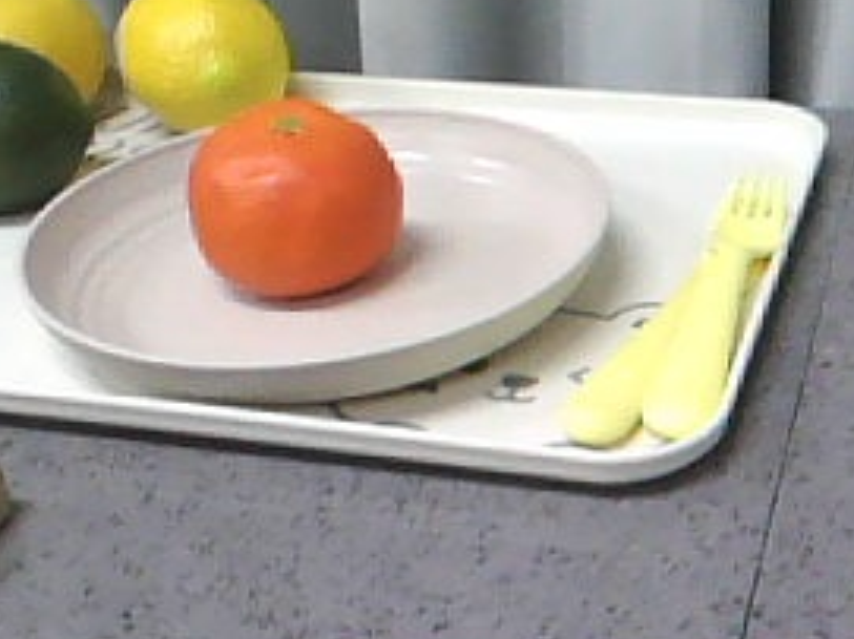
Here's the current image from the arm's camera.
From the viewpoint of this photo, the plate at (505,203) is 596 millimeters away.
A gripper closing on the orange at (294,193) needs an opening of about 69 millimeters.
